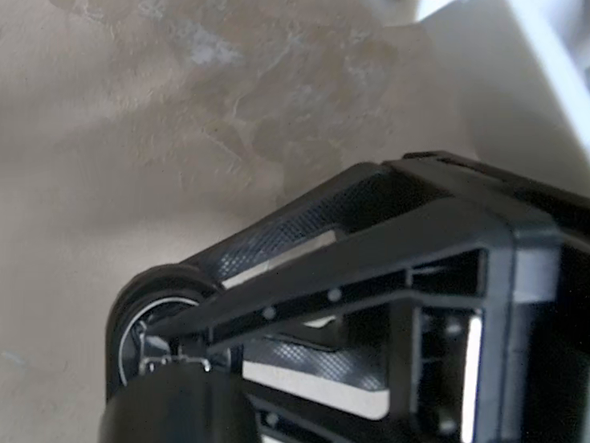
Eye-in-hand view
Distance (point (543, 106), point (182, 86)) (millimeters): 134
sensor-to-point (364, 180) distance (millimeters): 161
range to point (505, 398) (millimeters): 127
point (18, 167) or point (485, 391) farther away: point (18, 167)
